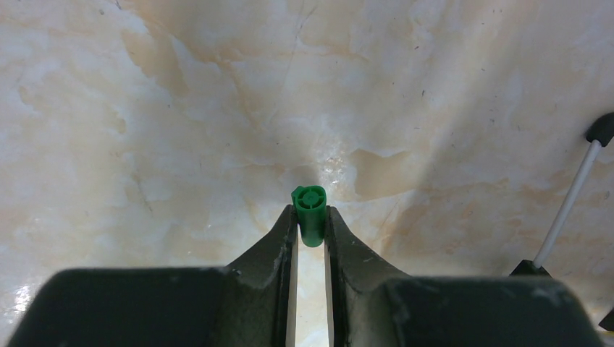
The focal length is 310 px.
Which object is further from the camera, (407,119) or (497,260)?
(497,260)

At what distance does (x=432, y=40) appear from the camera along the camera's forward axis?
0.455 feet

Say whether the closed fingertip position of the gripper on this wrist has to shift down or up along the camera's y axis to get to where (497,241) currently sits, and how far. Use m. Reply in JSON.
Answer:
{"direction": "down", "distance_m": 0.025}

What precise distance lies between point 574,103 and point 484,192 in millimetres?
66

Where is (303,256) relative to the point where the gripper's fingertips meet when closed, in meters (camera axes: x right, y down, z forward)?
(-0.005, 0.027, 0.026)

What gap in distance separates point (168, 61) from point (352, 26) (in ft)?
0.25

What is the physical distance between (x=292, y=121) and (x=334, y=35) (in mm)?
41

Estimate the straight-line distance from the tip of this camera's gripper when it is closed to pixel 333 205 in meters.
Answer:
0.02

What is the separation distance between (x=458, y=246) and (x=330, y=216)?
109mm

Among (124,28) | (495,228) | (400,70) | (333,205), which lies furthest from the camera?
(495,228)

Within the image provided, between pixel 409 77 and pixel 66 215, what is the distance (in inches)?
6.65

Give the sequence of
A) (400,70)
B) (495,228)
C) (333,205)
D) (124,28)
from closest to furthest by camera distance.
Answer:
(124,28) < (400,70) < (333,205) < (495,228)

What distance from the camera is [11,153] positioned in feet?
0.41

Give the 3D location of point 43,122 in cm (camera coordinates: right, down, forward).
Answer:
(-10.7, -2.0, 12.3)

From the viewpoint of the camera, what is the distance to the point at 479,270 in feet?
0.69

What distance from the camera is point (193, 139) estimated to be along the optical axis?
13.7cm

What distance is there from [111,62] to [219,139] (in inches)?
1.96

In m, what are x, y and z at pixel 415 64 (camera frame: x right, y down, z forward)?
(0.047, -0.050, 0.142)

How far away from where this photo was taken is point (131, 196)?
0.14m

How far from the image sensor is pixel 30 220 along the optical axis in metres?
0.14

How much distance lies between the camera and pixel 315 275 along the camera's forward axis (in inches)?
7.22

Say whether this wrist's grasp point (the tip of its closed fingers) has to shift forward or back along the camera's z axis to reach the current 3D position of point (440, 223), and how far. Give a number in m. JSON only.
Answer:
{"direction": "forward", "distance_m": 0.036}

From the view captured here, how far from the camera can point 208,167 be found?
0.472ft

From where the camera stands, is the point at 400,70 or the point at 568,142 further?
the point at 568,142

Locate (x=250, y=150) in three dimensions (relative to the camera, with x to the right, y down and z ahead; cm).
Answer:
(-2.8, -1.1, 14.4)

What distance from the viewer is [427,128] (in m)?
0.16

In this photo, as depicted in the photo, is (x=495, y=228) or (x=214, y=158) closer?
(x=214, y=158)
